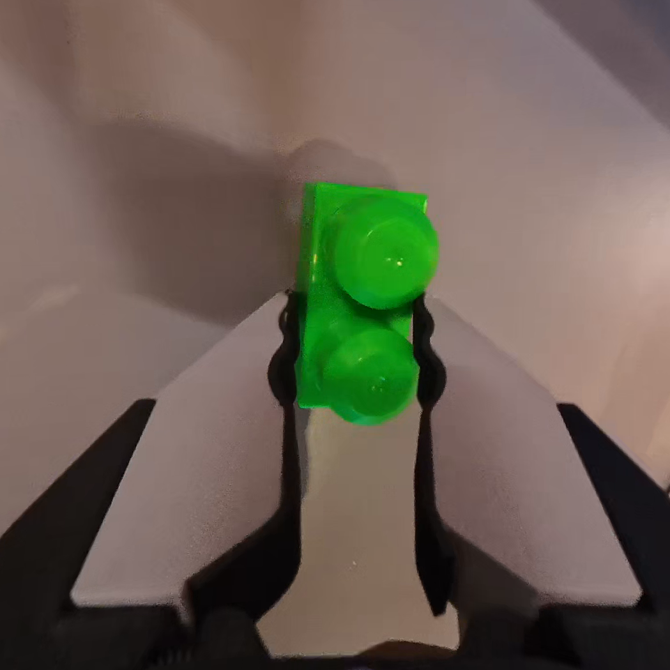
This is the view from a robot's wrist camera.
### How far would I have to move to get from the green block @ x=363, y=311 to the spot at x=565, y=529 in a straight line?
approx. 0.078 metres

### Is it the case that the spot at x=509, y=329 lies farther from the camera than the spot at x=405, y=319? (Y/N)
Y

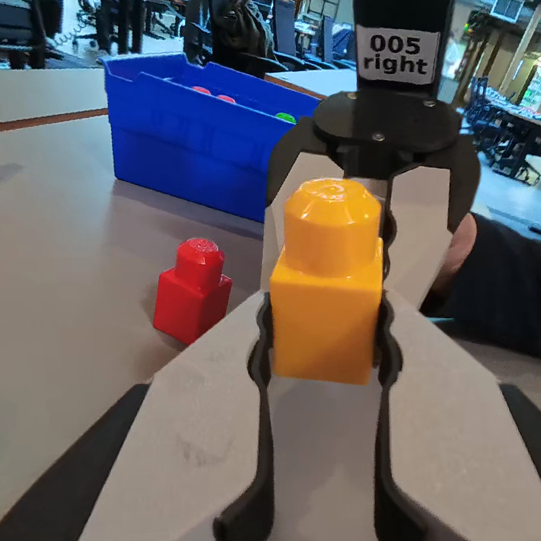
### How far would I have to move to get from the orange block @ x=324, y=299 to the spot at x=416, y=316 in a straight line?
approx. 0.025 metres

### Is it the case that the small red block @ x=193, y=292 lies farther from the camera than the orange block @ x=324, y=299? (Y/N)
Y

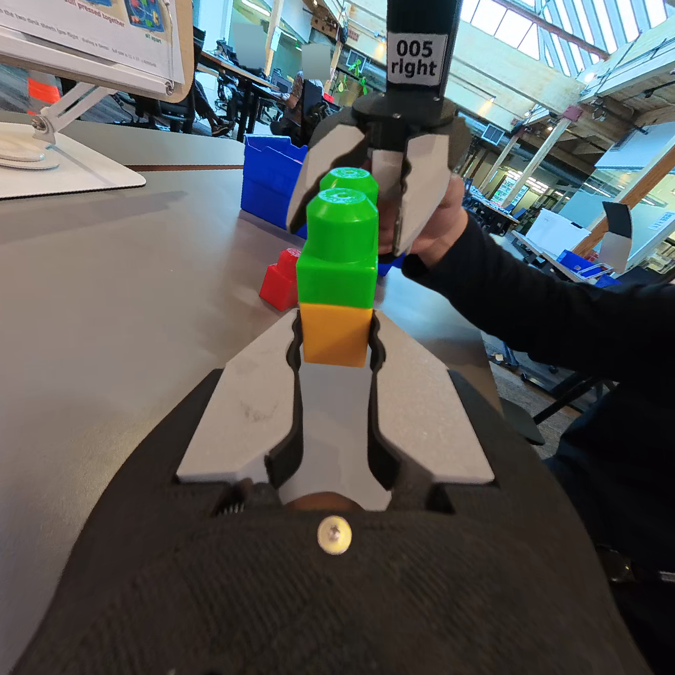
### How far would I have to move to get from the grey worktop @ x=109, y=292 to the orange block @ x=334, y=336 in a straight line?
approx. 0.208 metres

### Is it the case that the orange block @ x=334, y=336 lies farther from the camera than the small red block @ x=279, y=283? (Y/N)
N

